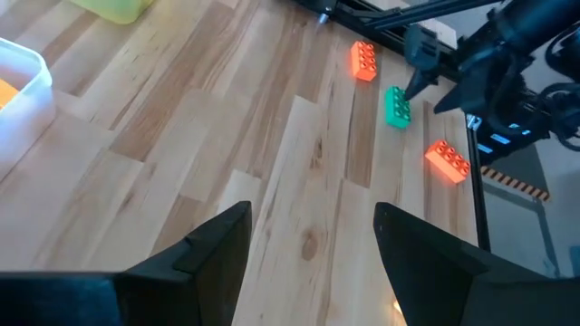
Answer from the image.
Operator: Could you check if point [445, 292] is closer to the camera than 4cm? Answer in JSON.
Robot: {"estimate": false}
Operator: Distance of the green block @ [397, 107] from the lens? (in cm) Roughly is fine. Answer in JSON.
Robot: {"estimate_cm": 45}
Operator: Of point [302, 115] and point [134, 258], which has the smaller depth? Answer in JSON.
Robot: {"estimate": "point [134, 258]"}
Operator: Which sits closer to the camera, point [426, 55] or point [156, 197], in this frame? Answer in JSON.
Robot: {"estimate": "point [156, 197]"}
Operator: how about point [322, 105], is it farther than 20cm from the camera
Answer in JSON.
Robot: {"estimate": true}
